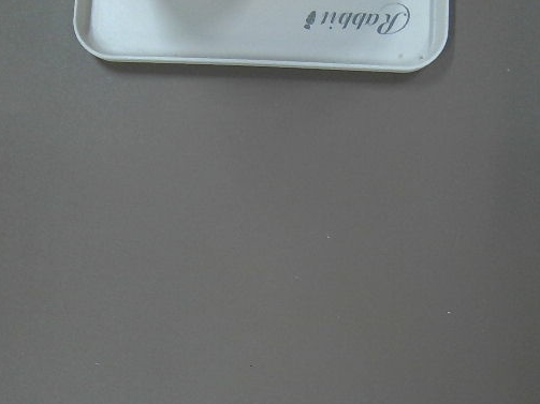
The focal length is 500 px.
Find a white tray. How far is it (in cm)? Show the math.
Location: (258, 39)
Edges: (74, 31), (448, 31)
Size in the image = 448 - 74 = 374 px
Real size ≈ 30.6 cm
Depth = focal length * real size / size in the image = 500 * 30.6 / 374 = 40.9 cm
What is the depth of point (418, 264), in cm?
39.7
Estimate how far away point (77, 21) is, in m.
0.412
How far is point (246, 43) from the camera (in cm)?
40.9
